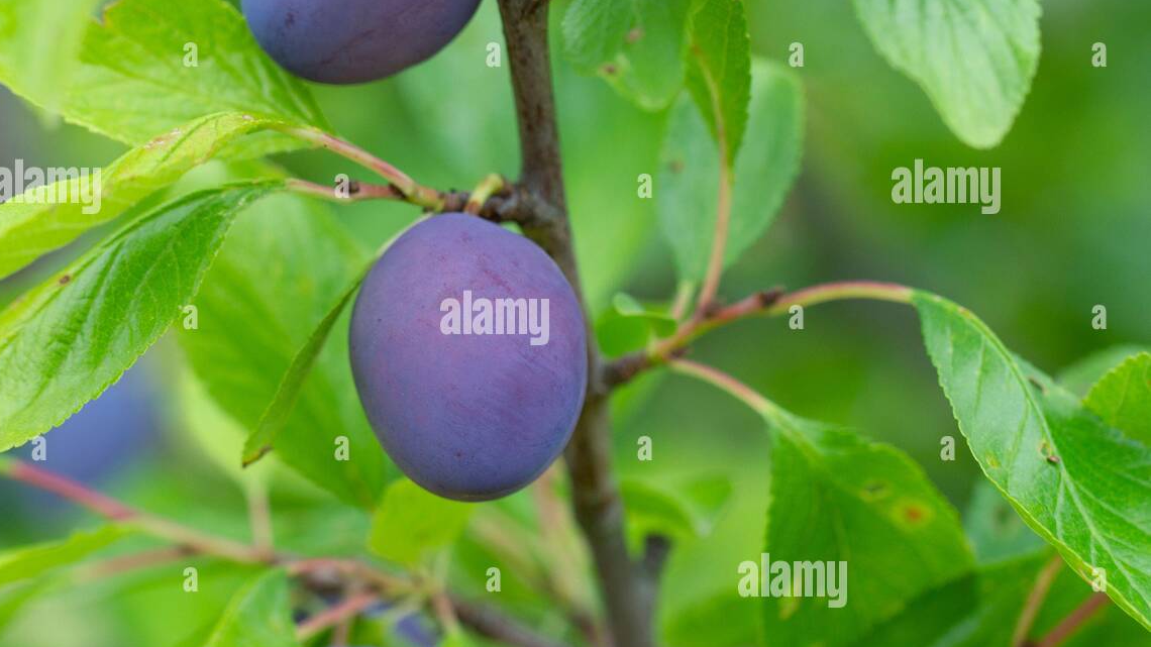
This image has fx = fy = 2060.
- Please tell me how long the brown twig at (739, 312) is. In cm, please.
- approximately 5.2 cm
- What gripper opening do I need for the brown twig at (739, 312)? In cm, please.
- approximately 0.3 cm
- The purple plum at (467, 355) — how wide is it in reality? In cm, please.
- approximately 3.3 cm
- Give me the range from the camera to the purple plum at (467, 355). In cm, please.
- approximately 29.0 cm
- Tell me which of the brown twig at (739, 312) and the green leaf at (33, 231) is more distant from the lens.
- the brown twig
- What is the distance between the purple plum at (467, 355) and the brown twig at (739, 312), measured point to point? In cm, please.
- approximately 6.6 cm
